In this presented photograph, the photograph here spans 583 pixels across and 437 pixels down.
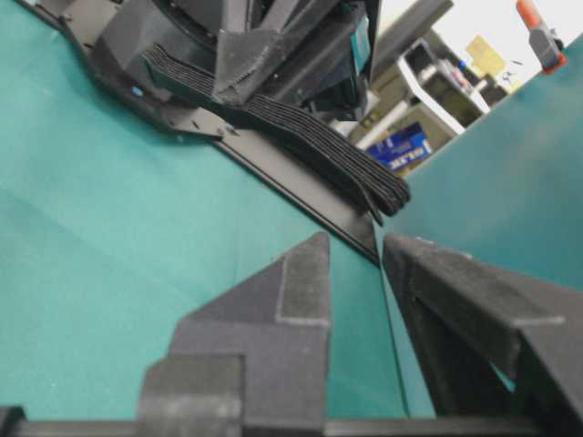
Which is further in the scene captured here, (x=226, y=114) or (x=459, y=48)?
(x=459, y=48)

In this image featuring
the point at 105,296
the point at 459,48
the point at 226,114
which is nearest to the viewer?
the point at 226,114

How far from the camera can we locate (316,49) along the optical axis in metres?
0.240

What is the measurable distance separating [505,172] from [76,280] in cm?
51.4

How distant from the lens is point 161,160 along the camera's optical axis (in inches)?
21.96

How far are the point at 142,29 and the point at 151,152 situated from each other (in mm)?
118

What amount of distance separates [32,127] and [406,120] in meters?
2.676

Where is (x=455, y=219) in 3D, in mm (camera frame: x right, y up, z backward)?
(202, 9, -719)

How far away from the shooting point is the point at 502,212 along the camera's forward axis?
26.14 inches

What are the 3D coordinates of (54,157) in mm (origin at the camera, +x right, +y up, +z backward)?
(-179, 53, -452)

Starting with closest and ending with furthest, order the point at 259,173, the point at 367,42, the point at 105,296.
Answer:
the point at 367,42 → the point at 105,296 → the point at 259,173

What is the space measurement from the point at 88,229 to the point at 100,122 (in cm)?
14.0

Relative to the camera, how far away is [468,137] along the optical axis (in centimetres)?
80.6

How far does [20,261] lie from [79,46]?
0.875 ft

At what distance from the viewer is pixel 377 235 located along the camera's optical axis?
809mm

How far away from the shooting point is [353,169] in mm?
176

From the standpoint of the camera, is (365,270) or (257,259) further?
(365,270)

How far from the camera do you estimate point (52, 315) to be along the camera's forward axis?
356 millimetres

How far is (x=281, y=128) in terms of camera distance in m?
0.198

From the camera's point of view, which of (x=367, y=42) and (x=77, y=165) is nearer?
(x=367, y=42)

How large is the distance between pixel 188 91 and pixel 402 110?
2.389 metres

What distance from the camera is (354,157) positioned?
18.0 cm

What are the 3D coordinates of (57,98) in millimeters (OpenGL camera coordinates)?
(-197, 110, -506)
